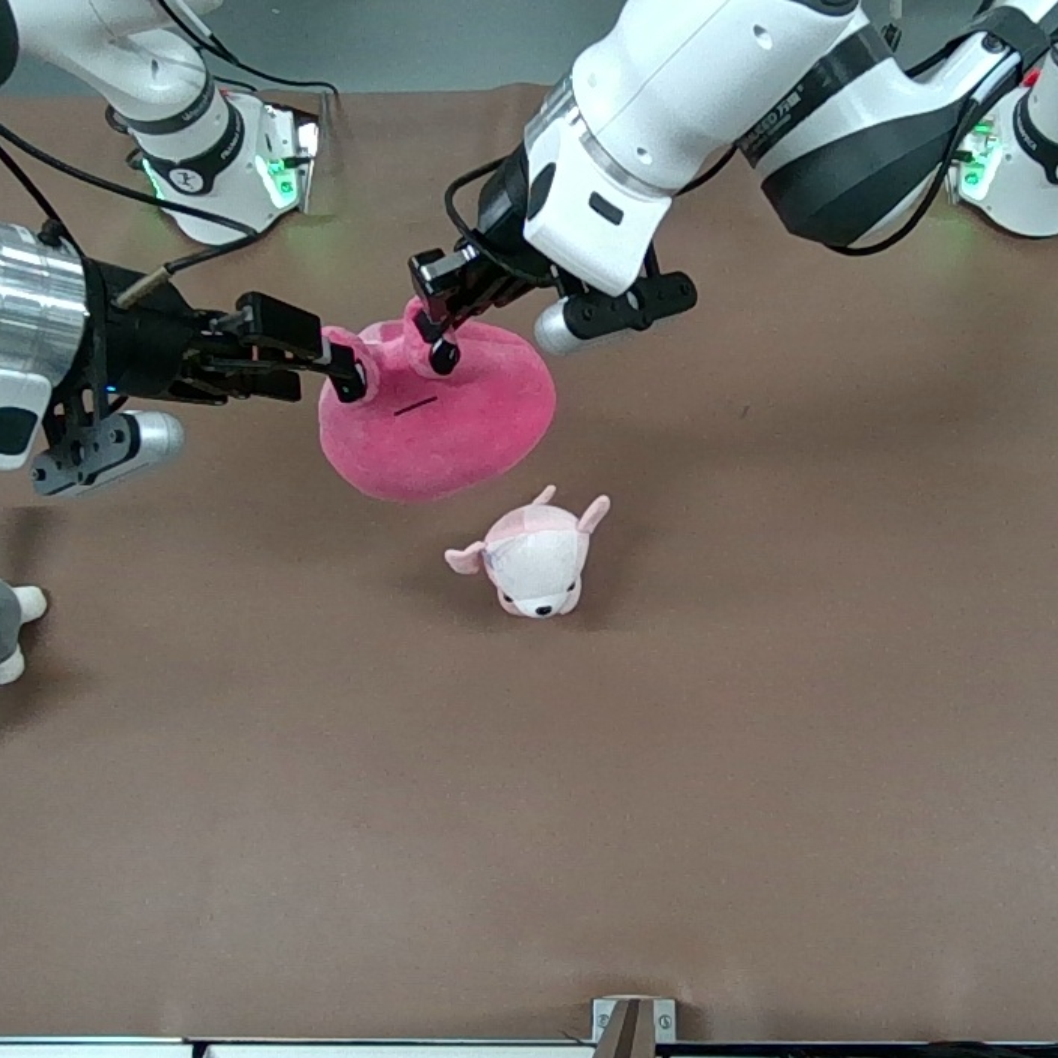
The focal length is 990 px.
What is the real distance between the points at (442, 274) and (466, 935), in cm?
68.8
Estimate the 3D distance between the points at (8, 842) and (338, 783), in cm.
34.5
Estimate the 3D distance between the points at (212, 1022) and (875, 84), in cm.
99.9
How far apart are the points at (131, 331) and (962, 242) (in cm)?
105.4
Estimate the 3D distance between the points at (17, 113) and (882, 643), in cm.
135.9
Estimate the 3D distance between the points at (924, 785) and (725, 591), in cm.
29.4
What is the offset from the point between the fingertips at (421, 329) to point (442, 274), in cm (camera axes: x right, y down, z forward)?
3.4, -1.2, -10.3
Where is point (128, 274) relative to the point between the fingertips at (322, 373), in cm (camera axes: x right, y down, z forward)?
-6.7, -3.2, -14.0
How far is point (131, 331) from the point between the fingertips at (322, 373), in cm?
16.0
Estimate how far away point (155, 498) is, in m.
1.177
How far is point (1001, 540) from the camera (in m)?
1.132
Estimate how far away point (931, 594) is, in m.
1.113
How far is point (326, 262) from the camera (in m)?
1.281
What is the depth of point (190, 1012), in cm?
97.5
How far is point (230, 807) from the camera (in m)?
1.045
